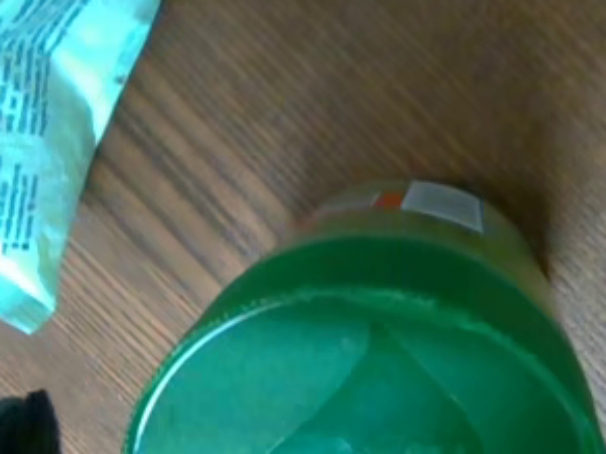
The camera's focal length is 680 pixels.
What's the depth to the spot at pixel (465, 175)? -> Approximately 15.8 cm
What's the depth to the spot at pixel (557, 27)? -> Approximately 14.6 cm
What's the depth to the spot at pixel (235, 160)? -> Approximately 17.0 cm
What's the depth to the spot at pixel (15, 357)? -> Approximately 19.8 cm
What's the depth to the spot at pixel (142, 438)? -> Approximately 9.3 cm
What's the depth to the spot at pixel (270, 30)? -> Approximately 16.1 cm
